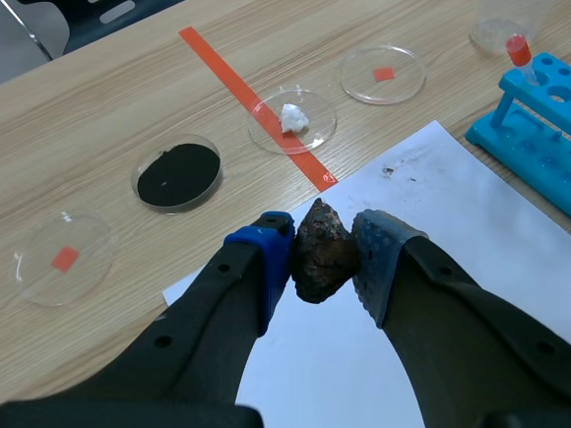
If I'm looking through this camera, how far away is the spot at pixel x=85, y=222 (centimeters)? approx. 36.1 cm
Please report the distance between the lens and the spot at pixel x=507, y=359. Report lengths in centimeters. approx. 7.3 cm
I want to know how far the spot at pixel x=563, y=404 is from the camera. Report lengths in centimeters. approx. 6.1 cm
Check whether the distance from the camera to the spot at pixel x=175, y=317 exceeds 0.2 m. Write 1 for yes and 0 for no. 0
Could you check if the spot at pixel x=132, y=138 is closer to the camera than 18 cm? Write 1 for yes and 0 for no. 0
